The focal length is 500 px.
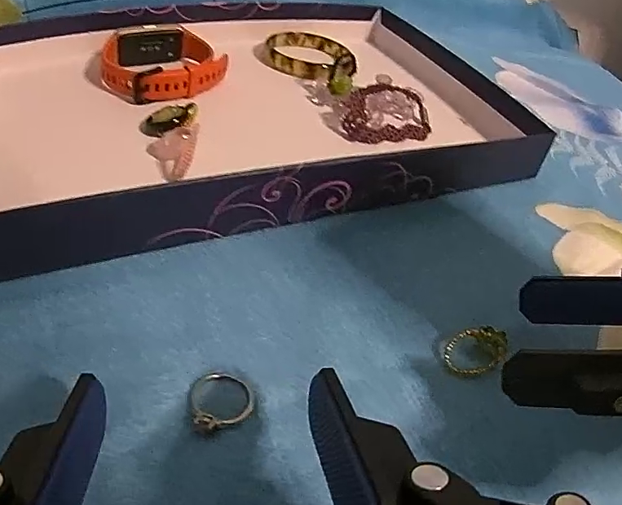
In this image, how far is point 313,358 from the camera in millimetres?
162

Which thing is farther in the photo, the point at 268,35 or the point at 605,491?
the point at 268,35

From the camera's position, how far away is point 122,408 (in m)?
0.13

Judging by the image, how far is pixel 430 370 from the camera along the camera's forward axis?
0.17m

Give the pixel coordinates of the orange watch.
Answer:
(164, 61)

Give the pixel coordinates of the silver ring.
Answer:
(221, 403)

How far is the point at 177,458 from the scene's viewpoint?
0.13 m

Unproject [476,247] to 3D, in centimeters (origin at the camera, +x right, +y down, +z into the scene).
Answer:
(7.7, -0.2, 22.2)

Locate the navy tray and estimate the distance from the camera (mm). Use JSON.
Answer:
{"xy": [121, 240], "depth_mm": 166}

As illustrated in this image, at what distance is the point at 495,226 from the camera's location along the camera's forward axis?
0.777ft

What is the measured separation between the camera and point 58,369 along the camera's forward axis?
13.6 cm

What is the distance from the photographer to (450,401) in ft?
0.53

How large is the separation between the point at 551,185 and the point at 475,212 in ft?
0.26

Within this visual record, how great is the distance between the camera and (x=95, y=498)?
0.366 feet

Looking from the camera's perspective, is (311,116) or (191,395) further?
(311,116)

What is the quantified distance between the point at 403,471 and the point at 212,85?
0.24 meters

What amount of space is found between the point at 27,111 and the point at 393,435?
237 millimetres

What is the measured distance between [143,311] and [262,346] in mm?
41

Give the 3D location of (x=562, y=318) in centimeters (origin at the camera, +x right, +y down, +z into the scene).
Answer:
(10.0, 2.5, 17.8)

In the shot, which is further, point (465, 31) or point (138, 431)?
point (465, 31)
